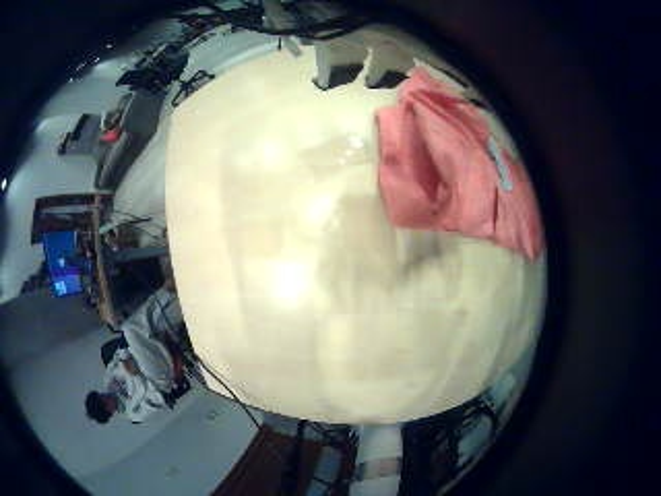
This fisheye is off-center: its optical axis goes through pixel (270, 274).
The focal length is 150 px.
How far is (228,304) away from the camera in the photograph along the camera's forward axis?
9.68 inches

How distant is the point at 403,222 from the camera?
101 mm

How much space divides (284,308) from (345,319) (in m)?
0.081

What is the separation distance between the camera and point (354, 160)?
0.134 metres

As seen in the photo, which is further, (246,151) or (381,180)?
(246,151)

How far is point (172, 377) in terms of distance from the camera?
0.892 meters

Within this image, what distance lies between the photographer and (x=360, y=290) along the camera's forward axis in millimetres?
162

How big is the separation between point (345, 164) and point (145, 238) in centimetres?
232.5

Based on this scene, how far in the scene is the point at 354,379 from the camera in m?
0.182

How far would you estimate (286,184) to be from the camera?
0.565 ft

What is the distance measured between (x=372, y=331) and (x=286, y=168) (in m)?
0.229

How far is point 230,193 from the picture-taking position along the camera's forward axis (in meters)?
0.205

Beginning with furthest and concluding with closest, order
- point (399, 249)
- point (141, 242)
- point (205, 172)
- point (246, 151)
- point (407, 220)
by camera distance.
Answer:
point (141, 242) > point (205, 172) > point (246, 151) > point (399, 249) > point (407, 220)

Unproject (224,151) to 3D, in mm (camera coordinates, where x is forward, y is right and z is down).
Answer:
(196, -72, -194)

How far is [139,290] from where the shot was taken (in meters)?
1.539

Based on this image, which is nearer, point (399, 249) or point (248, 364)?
point (399, 249)

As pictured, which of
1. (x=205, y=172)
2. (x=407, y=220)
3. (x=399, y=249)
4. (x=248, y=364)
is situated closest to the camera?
(x=407, y=220)

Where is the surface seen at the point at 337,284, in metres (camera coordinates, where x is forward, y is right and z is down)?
(0.171, 0.079, 0.011)

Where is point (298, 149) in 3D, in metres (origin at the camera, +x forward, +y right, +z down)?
(0.156, 0.035, -0.154)

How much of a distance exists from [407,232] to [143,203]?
2634 mm

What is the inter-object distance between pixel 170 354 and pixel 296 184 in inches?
47.34

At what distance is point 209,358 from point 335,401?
268mm

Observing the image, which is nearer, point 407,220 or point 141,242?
point 407,220
